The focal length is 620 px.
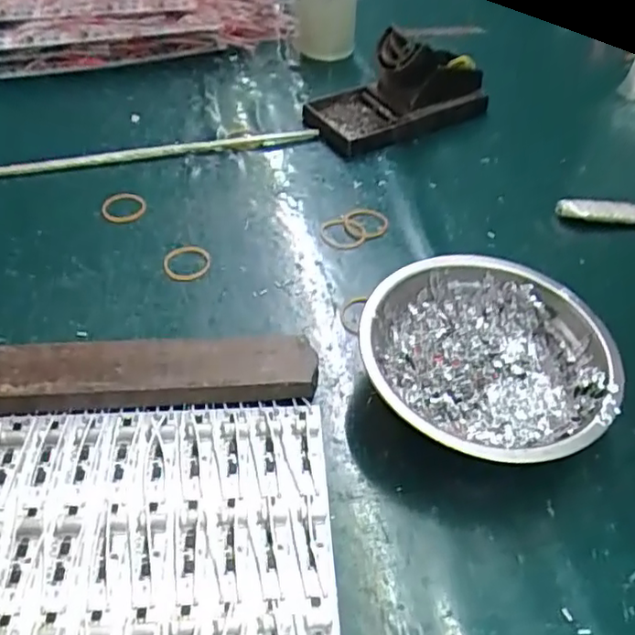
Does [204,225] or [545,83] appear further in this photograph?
[545,83]

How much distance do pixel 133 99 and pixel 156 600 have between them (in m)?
0.419

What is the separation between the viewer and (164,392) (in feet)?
1.032

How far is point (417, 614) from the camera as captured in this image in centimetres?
26.1

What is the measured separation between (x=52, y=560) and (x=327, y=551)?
11.9 centimetres

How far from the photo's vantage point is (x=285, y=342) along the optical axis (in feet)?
1.097

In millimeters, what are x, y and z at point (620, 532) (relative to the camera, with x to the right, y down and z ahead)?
(140, 100, 286)

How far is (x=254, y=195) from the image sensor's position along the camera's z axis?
1.439ft

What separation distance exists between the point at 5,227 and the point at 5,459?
0.180m

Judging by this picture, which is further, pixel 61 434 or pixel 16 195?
pixel 16 195

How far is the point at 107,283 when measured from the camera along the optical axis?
1.262ft

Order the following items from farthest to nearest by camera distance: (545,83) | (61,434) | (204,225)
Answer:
(545,83) > (204,225) > (61,434)

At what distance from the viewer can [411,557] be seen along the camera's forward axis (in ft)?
0.909

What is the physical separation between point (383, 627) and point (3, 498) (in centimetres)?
18.1

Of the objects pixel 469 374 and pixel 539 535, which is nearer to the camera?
pixel 539 535

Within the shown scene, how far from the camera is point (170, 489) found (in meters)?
0.293

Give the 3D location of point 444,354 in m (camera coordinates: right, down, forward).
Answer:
(0.070, 0.020, 0.341)

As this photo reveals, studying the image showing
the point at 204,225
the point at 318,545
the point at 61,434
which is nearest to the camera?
the point at 318,545

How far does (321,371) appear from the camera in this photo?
33.7 centimetres

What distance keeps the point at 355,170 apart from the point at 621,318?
0.684 feet

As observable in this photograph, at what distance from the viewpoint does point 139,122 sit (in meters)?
0.513

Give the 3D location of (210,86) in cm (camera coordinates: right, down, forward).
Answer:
(-9.3, -20.2, 54.0)

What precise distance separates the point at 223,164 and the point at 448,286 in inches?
8.40
